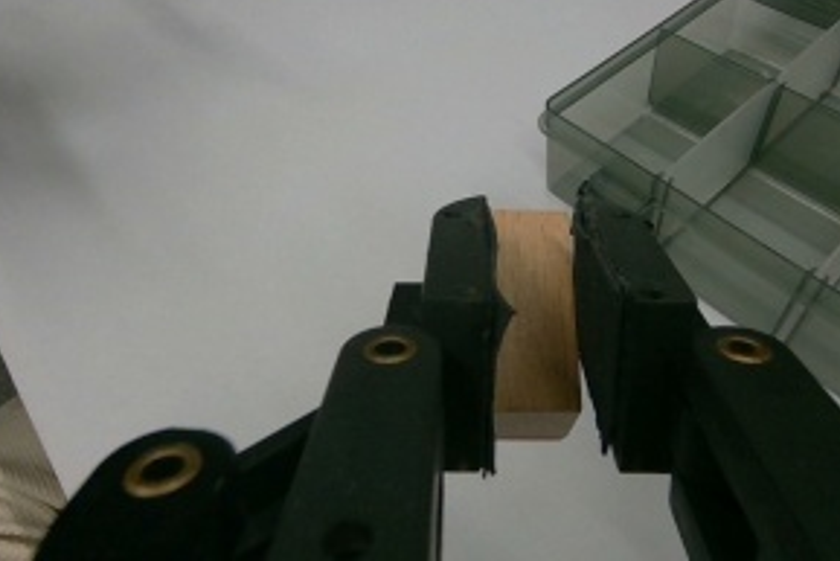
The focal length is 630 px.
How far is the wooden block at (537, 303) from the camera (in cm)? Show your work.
Actual size: about 3.4 cm
Endpoints: (537, 213), (537, 437)
Size in the image = 437 - 213 = 224 px
Depth = focal length * actual size / size in the image = 630 * 3.4 / 224 = 9.6 cm
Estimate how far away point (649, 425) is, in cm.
7.7
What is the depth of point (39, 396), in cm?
19.7
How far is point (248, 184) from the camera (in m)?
0.25
